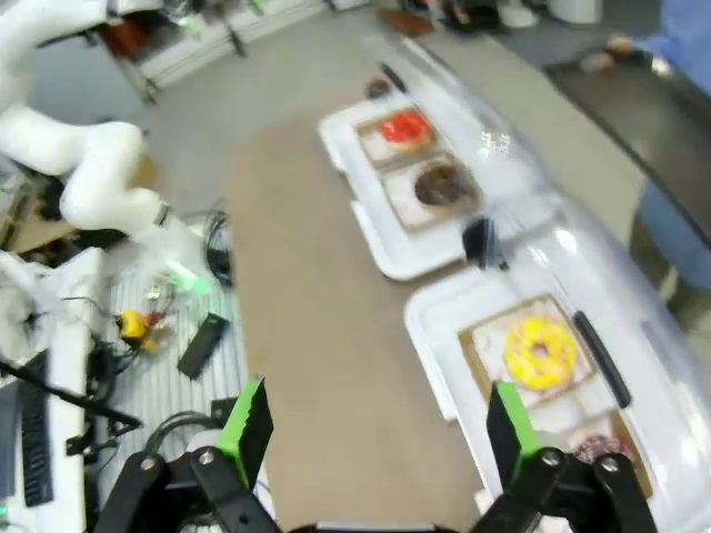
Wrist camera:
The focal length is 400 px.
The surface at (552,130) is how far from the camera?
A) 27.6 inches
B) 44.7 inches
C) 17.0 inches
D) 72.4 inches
D) 72.4 inches
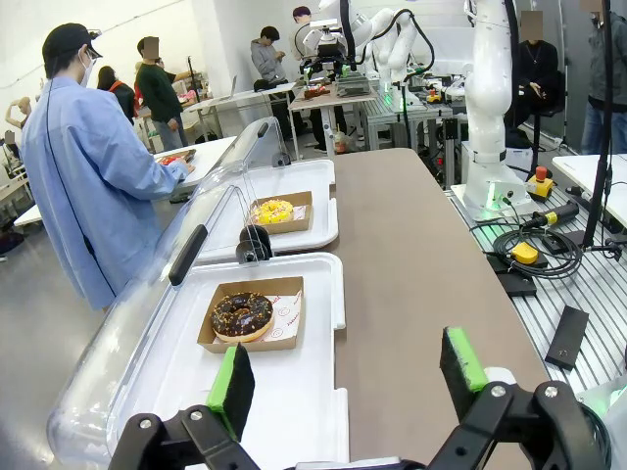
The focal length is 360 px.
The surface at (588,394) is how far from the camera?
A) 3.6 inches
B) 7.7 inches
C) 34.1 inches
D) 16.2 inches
D) 16.2 inches
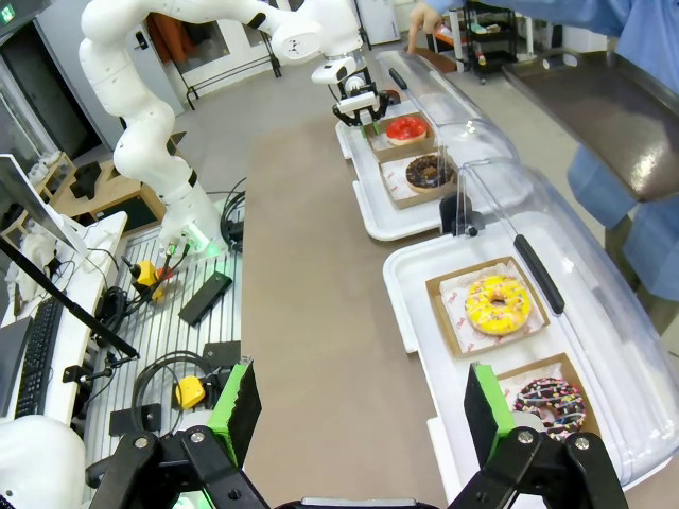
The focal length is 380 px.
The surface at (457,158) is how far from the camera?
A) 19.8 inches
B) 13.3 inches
A) 19.8 inches
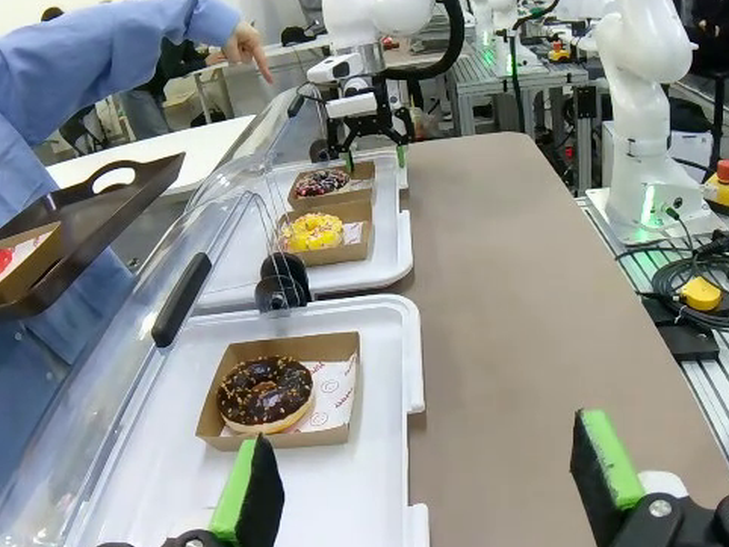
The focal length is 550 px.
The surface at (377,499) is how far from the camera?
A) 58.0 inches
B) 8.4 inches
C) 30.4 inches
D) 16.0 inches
D) 16.0 inches
